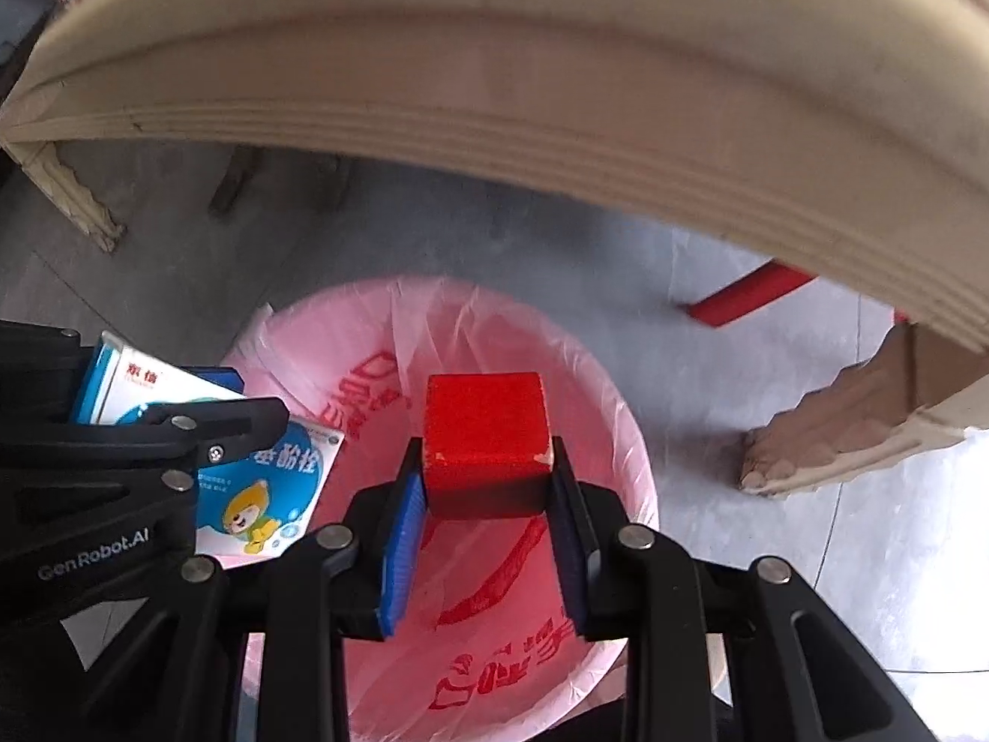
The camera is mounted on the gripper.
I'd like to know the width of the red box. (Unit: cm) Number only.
3.0
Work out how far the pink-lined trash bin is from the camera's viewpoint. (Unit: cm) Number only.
23.3
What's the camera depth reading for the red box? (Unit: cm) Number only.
10.4
